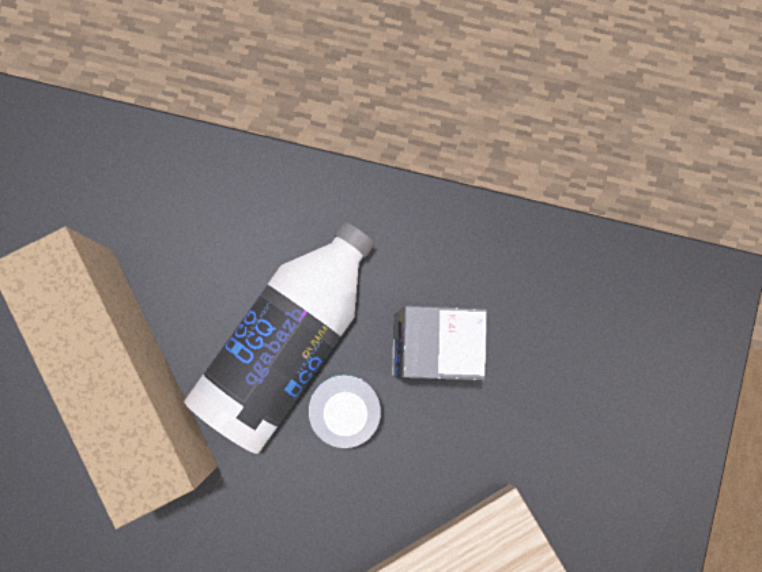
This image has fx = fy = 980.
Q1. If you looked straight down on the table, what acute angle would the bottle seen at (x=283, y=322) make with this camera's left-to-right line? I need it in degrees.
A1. 55

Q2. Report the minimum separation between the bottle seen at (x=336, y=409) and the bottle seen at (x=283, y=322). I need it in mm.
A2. 8

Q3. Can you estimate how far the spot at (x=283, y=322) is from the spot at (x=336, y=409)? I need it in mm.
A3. 83

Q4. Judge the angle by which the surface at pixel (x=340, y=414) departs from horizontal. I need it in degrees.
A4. 0

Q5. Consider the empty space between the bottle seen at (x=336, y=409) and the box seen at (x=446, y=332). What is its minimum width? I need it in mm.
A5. 21

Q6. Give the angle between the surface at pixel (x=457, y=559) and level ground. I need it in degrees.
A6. 0

